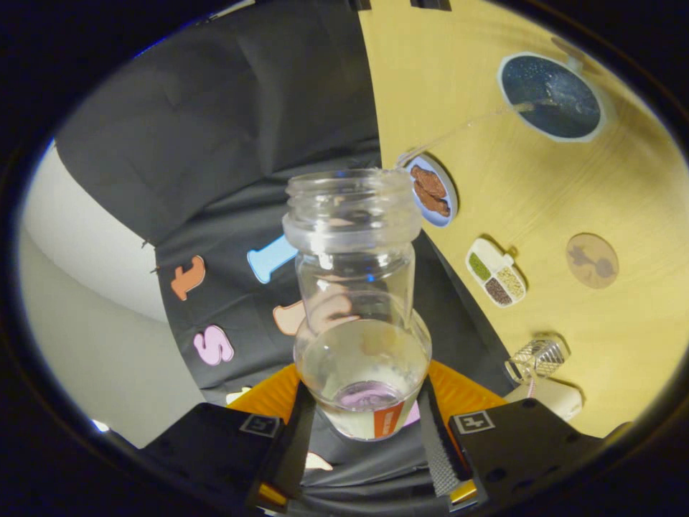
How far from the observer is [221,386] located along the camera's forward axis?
0.84 m

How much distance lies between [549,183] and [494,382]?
724 mm

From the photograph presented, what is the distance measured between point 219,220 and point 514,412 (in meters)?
1.25

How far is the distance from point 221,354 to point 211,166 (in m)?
0.95

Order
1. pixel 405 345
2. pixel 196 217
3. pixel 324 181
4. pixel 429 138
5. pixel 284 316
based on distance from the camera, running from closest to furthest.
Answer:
pixel 324 181 < pixel 405 345 < pixel 429 138 < pixel 284 316 < pixel 196 217

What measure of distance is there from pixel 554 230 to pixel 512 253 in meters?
0.12

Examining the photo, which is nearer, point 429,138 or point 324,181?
point 324,181

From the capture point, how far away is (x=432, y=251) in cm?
73.9

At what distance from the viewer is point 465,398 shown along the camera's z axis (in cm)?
7.9

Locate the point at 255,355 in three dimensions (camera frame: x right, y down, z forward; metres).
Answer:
(-0.371, 0.440, 0.827)

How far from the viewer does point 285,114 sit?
0.73 metres

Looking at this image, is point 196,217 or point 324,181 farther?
point 196,217

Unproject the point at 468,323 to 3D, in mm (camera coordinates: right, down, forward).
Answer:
(386, 234, 641)

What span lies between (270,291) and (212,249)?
0.47 meters

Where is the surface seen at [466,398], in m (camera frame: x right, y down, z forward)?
(0.054, 0.073, 0.078)

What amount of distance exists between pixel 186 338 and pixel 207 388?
32.1 centimetres

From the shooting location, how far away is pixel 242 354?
846 mm

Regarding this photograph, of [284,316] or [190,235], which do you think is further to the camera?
[190,235]

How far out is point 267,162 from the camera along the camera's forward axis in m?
0.95

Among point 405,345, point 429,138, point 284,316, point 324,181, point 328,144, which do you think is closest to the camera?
point 324,181

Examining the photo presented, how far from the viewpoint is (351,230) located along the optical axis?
0.07m

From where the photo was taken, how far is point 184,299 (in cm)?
105.5

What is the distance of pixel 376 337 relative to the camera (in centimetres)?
8.8
